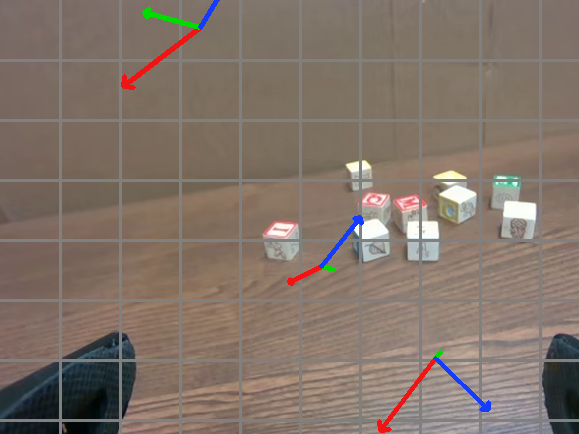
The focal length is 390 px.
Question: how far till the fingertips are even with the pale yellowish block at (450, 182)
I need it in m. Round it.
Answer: 0.37

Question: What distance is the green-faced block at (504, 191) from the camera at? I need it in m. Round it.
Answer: 0.45

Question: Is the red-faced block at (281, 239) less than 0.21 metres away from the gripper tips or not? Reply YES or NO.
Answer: NO.

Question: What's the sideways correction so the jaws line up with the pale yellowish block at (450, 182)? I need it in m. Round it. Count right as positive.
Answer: +0.14

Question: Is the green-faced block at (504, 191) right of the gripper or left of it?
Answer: right

